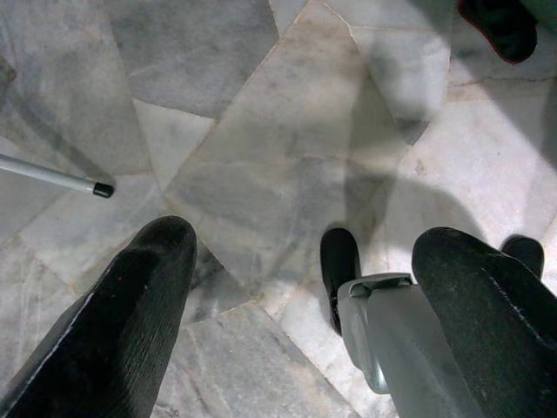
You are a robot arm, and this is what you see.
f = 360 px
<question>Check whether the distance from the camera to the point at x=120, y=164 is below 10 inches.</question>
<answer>No</answer>
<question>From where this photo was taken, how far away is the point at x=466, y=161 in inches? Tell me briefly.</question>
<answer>That's 24.9 inches.</answer>
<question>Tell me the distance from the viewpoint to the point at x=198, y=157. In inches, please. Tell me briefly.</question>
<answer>Somewhere near 26.2 inches.</answer>
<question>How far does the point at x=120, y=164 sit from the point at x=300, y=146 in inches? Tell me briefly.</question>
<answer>It comes to 13.7 inches.</answer>
